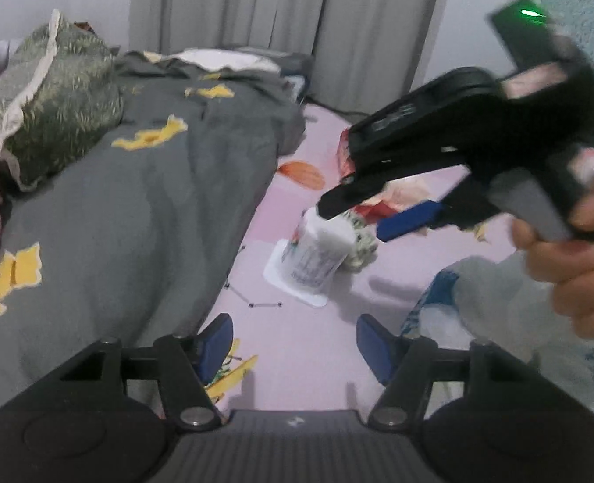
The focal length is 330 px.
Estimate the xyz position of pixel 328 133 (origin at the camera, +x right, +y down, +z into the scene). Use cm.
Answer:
(5.5, -18.7, 54.6)

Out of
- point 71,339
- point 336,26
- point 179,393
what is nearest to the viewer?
point 179,393

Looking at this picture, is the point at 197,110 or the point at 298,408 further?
the point at 197,110

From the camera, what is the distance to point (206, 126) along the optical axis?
0.333 metres

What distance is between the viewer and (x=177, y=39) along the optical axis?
81.49 inches

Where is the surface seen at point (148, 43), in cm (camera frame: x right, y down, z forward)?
(-114.8, -153.7, 201.8)

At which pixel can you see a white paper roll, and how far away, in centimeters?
(316, 254), 25.4 centimeters

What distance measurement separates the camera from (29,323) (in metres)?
0.141

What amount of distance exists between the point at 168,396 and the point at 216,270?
19.5 cm

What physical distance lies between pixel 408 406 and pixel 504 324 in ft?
0.540

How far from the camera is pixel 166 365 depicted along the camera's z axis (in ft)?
0.265

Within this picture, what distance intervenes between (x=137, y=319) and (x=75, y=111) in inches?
11.43

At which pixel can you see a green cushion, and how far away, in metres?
(55, 98), 0.272 metres

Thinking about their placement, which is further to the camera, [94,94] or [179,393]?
[94,94]

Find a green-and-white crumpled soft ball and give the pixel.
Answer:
(360, 239)

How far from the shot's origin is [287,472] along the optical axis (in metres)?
0.045

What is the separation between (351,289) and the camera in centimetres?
30.6

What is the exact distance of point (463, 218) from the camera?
204mm

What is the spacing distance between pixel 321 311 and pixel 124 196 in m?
0.186

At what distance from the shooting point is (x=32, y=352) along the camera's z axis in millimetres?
131
